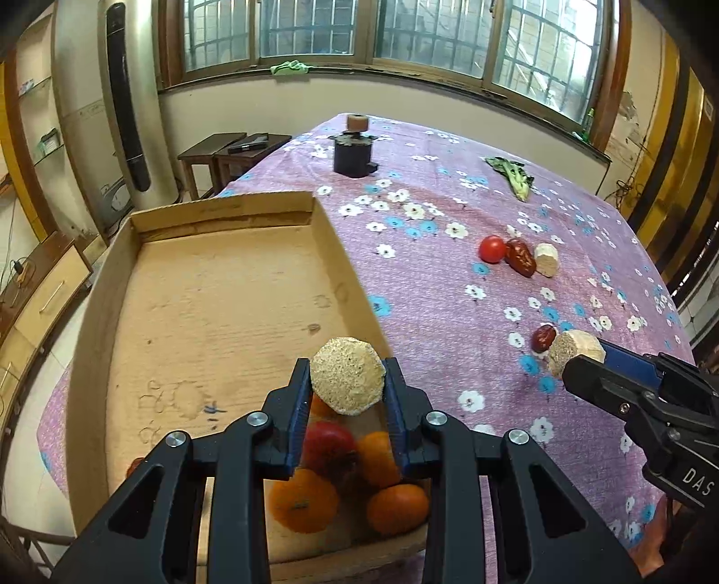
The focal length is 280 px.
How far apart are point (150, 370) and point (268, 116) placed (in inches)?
61.77

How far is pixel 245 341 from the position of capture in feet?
0.62

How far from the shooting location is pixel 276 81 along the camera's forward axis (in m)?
1.11

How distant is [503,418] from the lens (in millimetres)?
167

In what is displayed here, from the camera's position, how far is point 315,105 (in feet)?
3.89

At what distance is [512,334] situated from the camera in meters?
0.22

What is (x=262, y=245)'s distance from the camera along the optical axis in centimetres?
26.1

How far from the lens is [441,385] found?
0.19m

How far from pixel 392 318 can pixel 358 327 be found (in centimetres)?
3.8

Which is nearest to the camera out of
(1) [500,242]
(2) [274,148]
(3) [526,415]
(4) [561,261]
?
(3) [526,415]

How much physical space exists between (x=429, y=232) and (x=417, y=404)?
25.7 centimetres

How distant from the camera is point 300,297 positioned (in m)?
0.23

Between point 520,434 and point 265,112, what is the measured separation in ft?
5.51

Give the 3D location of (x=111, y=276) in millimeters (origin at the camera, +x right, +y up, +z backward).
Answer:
(-203, 16, -176)

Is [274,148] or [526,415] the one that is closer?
[526,415]

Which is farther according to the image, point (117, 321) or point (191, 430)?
point (117, 321)

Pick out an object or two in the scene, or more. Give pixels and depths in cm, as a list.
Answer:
- tan round chunk [347, 381]: 10.6 cm
- cardboard box [215, 288]: 21.6 cm
- red fruit [326, 445]: 12.5 cm

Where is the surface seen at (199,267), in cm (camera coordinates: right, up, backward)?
(-13.4, 2.5, -22.8)
